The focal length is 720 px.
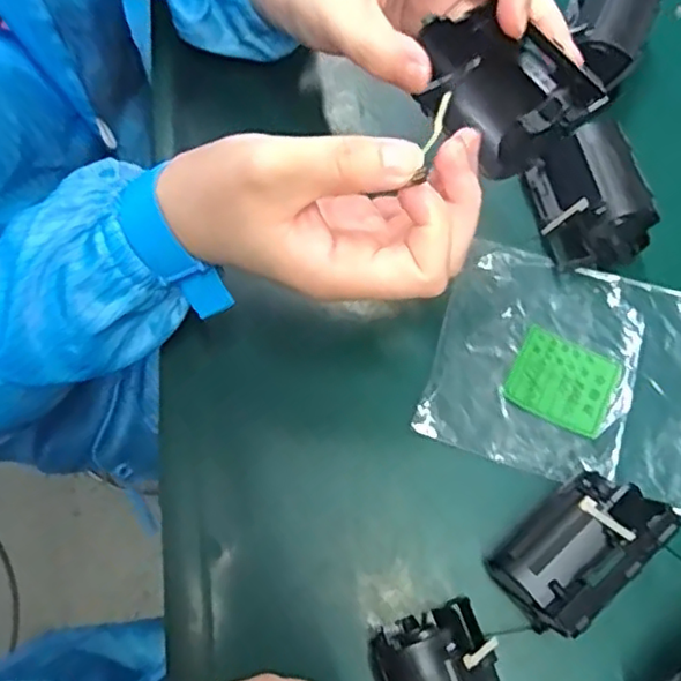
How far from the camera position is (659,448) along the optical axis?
35.7cm

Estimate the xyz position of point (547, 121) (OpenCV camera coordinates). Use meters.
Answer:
(0.079, -0.083, 0.276)

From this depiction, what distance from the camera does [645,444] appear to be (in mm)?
358

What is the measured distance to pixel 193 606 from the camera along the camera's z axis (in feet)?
1.055

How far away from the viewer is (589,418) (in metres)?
0.361

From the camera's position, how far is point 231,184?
271 millimetres

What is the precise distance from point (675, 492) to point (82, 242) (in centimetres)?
29.8

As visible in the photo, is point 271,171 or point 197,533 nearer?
point 271,171

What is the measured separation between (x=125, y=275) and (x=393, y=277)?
11.8 cm

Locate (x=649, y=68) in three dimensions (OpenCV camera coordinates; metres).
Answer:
(0.181, -0.160, 0.428)

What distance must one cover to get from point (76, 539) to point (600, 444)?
34.95 inches

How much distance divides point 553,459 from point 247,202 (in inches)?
7.70

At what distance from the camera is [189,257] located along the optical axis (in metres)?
0.309

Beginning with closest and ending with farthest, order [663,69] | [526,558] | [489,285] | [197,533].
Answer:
1. [526,558]
2. [197,533]
3. [489,285]
4. [663,69]

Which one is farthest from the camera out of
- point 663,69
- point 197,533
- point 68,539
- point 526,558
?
point 68,539

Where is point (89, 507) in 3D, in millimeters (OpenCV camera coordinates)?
(-368, 244, 1040)

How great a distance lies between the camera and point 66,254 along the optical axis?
30.4 centimetres

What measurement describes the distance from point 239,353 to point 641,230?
0.710 feet

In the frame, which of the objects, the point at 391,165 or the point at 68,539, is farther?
the point at 68,539

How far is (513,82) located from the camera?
0.316 meters

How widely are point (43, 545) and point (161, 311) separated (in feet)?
2.738

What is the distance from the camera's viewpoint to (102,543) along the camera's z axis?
40.83 inches

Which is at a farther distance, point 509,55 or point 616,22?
point 616,22
